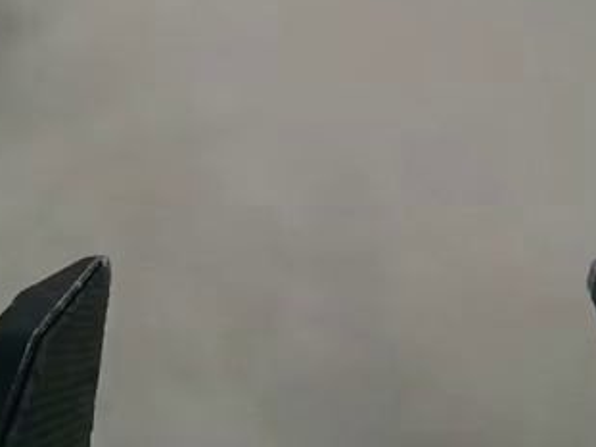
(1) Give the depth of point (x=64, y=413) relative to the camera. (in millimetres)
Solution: 83
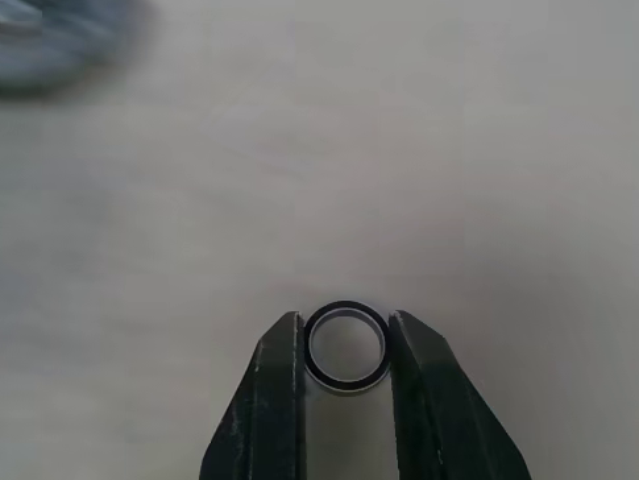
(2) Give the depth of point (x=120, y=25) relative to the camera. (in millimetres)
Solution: 138
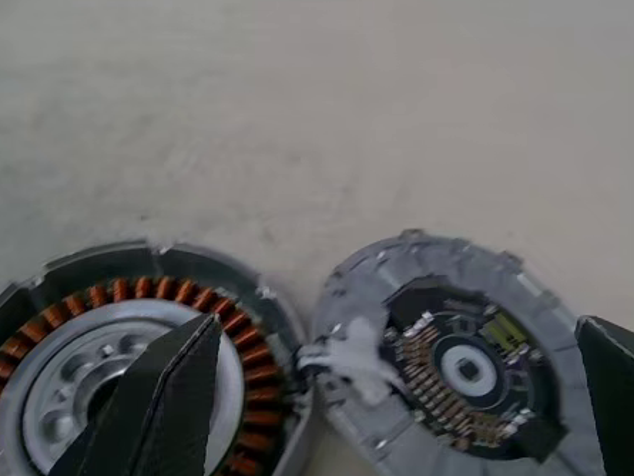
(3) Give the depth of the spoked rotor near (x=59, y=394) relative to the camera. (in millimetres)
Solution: 127
